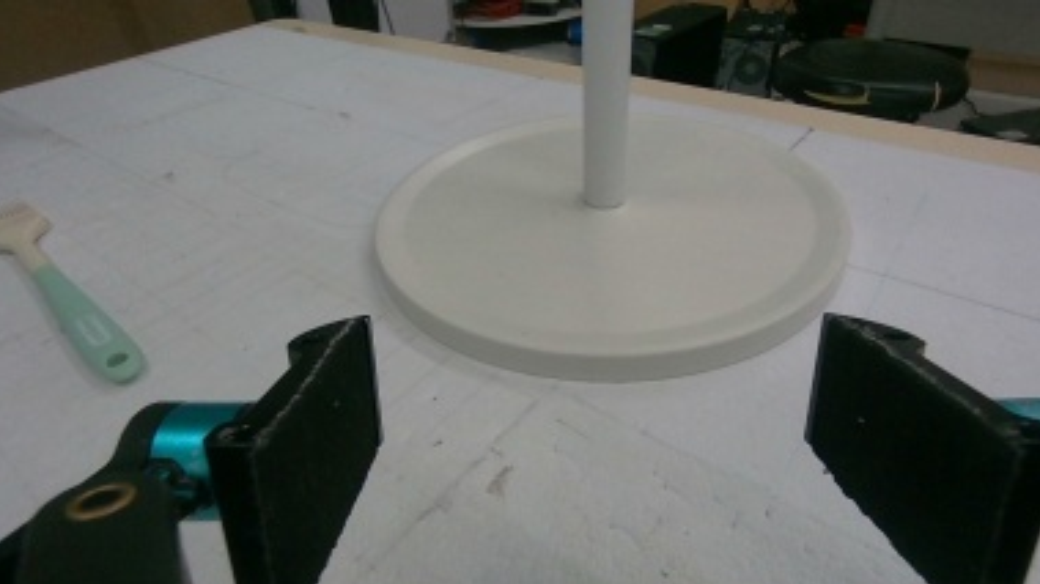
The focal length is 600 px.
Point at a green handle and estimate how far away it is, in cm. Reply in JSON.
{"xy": [111, 352], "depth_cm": 22.3}
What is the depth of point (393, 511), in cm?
16.7
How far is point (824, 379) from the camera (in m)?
0.096
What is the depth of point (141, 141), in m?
0.402
